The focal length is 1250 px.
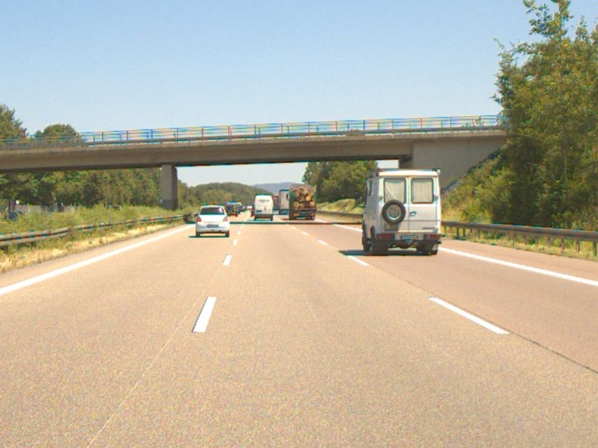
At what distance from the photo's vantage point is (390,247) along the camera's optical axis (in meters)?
39.6

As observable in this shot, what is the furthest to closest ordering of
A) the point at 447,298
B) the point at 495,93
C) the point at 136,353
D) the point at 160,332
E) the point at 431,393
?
the point at 495,93, the point at 447,298, the point at 160,332, the point at 136,353, the point at 431,393

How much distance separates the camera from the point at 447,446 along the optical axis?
26.5ft

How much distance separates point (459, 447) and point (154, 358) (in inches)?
207

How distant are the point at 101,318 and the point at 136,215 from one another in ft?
190

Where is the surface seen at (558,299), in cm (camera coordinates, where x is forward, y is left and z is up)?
(2039, -419, -116)

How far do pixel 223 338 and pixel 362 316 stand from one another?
3.33m

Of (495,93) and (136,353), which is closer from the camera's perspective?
(136,353)

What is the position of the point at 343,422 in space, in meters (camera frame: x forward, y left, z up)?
(9.02, -0.32, -1.36)

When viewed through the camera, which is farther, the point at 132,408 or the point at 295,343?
the point at 295,343

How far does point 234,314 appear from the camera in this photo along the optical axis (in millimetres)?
17864

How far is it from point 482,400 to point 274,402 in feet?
5.41

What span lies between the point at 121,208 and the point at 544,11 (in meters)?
28.4

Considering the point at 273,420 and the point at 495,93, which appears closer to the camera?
the point at 273,420

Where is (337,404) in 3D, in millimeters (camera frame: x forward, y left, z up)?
(9727, -299, -1334)

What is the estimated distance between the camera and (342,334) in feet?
49.5

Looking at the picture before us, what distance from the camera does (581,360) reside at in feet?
41.2

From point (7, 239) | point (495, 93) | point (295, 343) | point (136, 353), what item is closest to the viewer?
point (136, 353)

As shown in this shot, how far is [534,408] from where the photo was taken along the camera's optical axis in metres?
9.64

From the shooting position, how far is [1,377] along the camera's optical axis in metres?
11.2

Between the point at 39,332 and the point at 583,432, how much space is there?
8.38 meters

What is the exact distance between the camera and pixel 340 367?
12035mm

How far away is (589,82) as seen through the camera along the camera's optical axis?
54759mm
